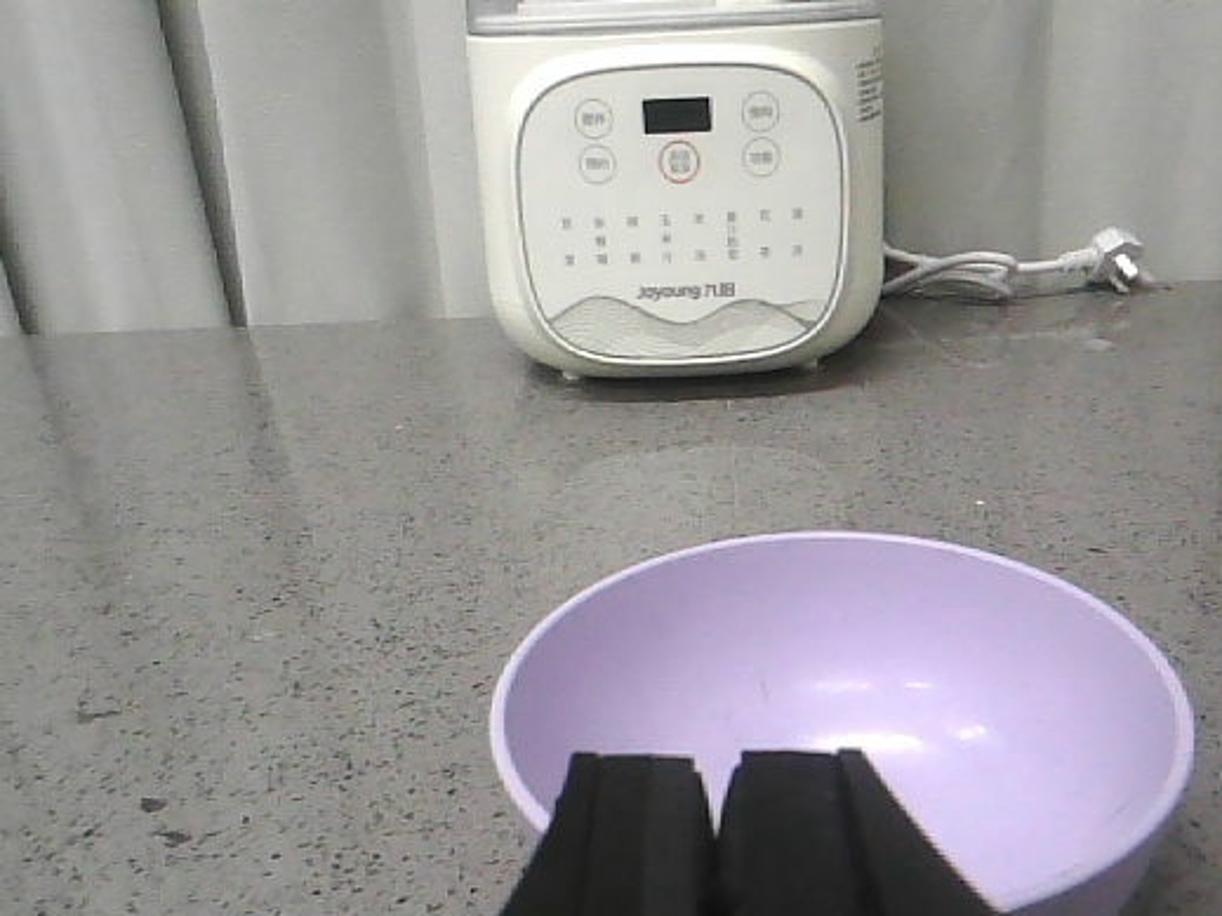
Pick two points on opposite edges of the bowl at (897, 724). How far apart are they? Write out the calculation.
Actual size ≈ 13.2 cm
Endpoints: (529, 632), (1180, 796)
Size in pixels = √((1180 - 529)² + (796 - 632)²) = 671 px
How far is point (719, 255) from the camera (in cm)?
52.9
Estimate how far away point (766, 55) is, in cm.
49.9
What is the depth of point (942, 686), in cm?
27.8
